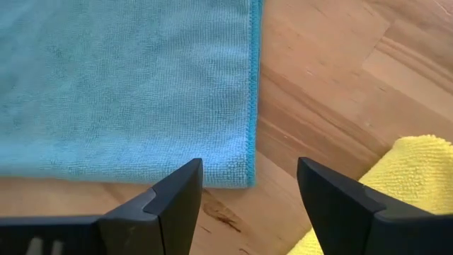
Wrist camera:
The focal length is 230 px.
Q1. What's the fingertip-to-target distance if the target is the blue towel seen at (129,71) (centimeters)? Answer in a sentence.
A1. Measured at the fingertips, my distance to the blue towel seen at (129,71) is 13.8 centimeters.

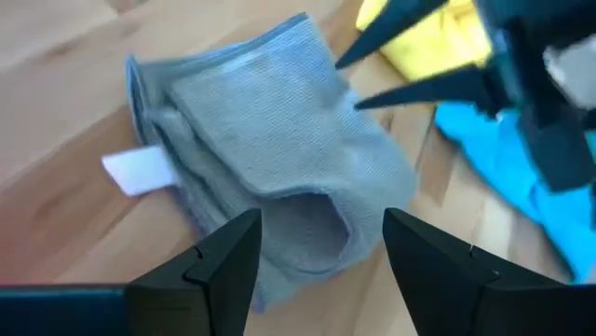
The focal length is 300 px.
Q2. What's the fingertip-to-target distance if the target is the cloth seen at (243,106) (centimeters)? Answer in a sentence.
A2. Measured at the fingertips, my distance to the cloth seen at (243,106) is 11.4 centimeters.

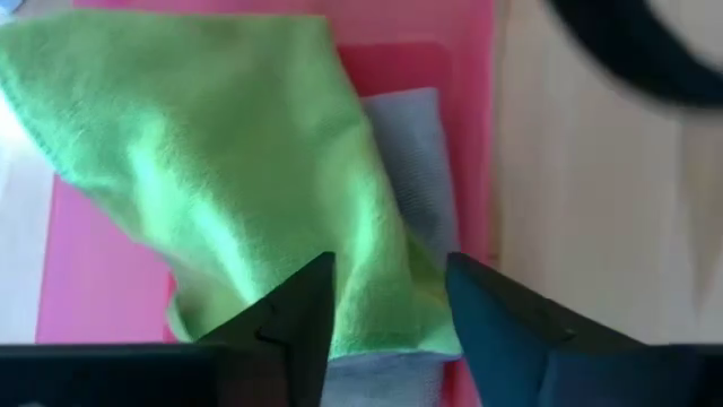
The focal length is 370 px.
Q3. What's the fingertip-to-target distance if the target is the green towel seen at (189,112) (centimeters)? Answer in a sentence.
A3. Measured at the fingertips, my distance to the green towel is 10.8 centimeters.

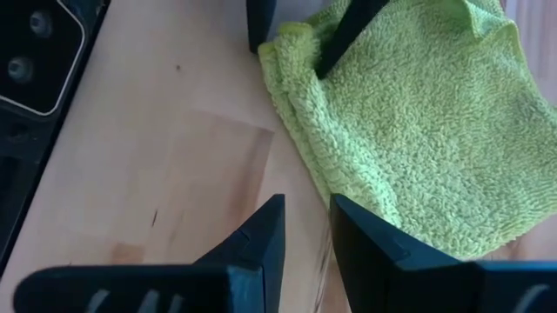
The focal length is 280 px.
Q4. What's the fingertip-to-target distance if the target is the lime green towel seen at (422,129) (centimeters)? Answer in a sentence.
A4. Measured at the fingertips, my distance to the lime green towel is 8.2 centimeters.

